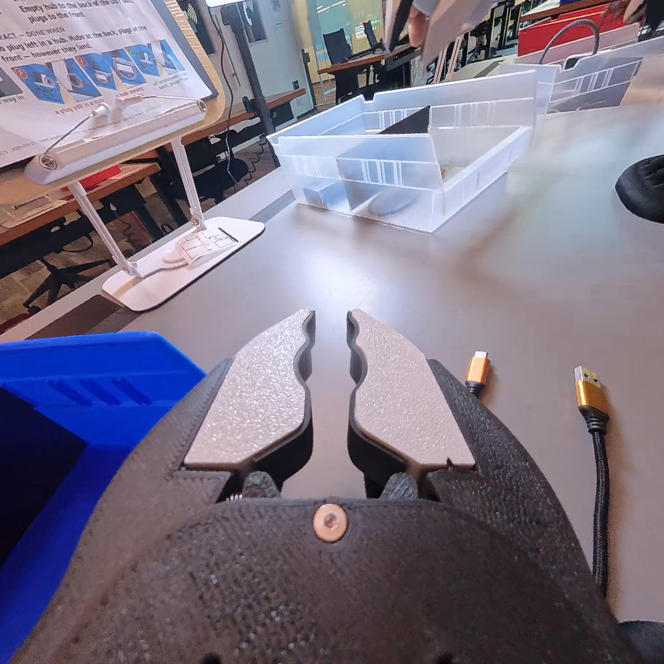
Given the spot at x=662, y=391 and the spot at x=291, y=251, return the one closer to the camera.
the spot at x=662, y=391

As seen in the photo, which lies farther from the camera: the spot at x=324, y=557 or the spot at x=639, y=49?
the spot at x=639, y=49

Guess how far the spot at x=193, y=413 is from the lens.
2.9 inches

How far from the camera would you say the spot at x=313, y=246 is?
14.5 inches

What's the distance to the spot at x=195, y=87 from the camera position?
13.8 inches

